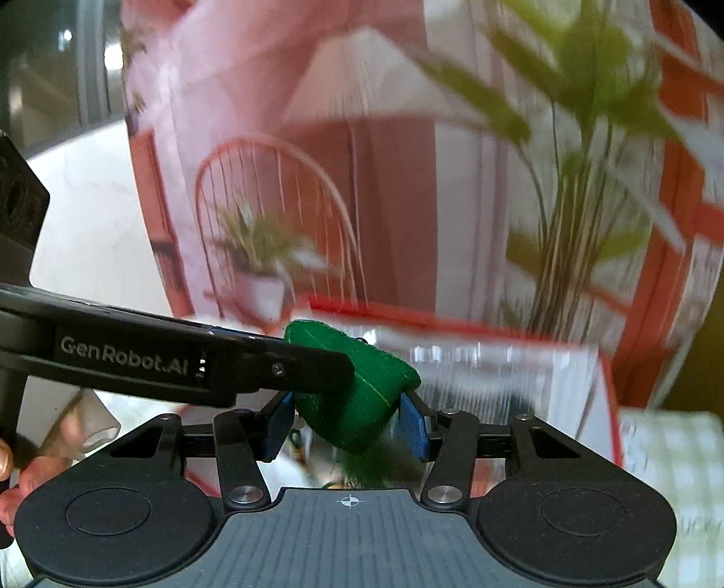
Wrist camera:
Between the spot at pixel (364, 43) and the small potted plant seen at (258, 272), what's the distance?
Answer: Approx. 43.5 cm
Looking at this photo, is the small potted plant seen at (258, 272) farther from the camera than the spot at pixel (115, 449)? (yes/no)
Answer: Yes
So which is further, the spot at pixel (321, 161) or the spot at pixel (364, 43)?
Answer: The spot at pixel (321, 161)
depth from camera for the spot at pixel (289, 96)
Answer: Approx. 41.2 cm
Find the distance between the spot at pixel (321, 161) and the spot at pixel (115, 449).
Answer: Approx. 45.3 cm
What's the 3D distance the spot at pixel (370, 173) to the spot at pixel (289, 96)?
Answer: Approx. 17.4 cm
